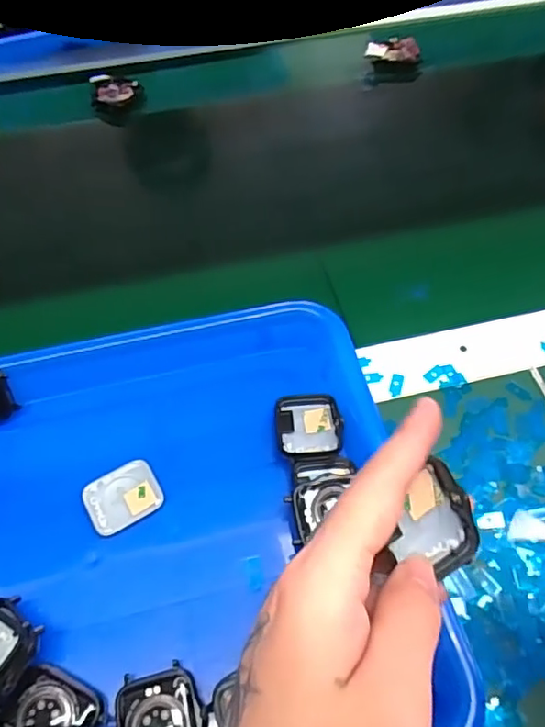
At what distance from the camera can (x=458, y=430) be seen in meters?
0.34

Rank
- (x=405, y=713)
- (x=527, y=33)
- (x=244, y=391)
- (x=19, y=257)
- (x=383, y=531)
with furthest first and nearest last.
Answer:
(x=19, y=257), (x=527, y=33), (x=244, y=391), (x=383, y=531), (x=405, y=713)

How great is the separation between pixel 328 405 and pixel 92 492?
0.14 metres

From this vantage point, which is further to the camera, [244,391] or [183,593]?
[244,391]

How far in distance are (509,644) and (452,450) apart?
0.10 meters

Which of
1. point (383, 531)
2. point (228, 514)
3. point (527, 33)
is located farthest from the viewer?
point (527, 33)

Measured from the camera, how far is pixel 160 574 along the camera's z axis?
0.29 m

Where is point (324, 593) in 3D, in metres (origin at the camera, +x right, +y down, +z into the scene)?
(0.015, 0.068, 0.166)

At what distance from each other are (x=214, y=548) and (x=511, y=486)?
0.564ft

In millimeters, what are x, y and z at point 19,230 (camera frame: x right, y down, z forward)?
(-1119, -587, 2496)

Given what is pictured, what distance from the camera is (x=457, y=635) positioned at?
0.26 meters

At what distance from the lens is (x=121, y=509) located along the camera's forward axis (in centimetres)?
30.9

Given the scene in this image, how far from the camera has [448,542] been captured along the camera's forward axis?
0.721 feet

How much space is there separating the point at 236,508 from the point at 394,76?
1.527 feet

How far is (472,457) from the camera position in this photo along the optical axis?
0.33 metres

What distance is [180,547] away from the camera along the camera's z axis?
0.30m

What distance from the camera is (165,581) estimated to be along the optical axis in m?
0.29

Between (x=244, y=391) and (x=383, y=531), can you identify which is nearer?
(x=383, y=531)

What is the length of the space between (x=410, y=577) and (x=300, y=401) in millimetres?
159

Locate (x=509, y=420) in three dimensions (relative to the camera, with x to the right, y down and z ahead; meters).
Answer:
(0.144, 0.035, 0.342)

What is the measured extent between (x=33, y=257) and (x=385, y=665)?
8.608 ft

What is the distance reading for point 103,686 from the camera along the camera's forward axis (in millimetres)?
264

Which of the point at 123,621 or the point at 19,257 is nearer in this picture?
the point at 123,621
